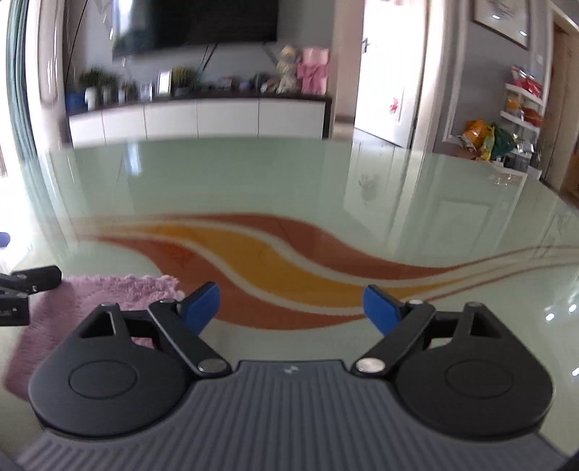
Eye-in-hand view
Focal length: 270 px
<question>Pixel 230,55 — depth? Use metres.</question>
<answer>Estimated at 1.505m.</answer>
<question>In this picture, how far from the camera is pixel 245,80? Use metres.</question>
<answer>1.606m or so.</answer>
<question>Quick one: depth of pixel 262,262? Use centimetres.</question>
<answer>Its depth is about 20.5cm.</answer>
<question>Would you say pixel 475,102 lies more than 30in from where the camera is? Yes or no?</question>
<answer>Yes</answer>
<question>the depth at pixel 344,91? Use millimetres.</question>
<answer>It's about 2408mm away.</answer>
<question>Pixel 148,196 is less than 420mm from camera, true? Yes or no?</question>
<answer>Yes</answer>
